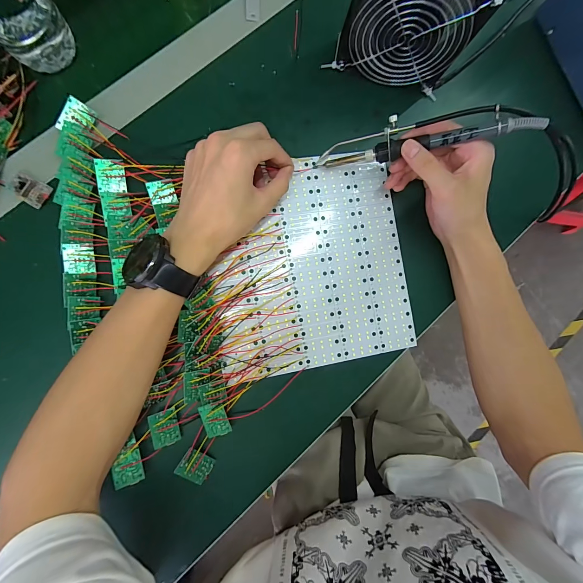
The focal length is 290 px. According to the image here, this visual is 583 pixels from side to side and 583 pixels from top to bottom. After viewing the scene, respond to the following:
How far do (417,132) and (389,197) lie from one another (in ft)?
0.237

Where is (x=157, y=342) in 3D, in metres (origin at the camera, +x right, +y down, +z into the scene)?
(-0.118, 0.045, 0.255)

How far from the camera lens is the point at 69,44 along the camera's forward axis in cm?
30.6

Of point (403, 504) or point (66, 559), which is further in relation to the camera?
point (403, 504)

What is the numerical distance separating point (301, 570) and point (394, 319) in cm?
26.7

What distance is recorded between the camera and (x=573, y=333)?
1.261 m

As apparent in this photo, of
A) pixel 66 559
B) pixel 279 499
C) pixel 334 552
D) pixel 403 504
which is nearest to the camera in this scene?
pixel 66 559

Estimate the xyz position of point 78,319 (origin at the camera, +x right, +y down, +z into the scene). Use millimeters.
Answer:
(-210, 27, 284)

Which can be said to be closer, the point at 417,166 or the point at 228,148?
the point at 228,148

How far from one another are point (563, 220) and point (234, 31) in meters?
1.462

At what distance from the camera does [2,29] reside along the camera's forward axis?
0.928 feet

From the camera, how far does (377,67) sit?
326 mm

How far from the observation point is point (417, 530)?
1.006 ft

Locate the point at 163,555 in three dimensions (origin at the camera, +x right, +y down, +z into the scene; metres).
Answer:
(-0.136, 0.281, 0.306)

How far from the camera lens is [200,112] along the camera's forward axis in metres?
0.318

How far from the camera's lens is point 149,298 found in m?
0.241

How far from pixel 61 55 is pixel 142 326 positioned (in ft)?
1.035

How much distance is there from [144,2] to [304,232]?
15.58 inches

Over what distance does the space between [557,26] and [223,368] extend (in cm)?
58.6

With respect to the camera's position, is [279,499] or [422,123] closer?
[422,123]

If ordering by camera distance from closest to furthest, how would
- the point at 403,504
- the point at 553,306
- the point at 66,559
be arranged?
the point at 66,559, the point at 403,504, the point at 553,306

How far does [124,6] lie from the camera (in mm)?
382

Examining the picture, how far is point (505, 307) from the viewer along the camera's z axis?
30.8 cm
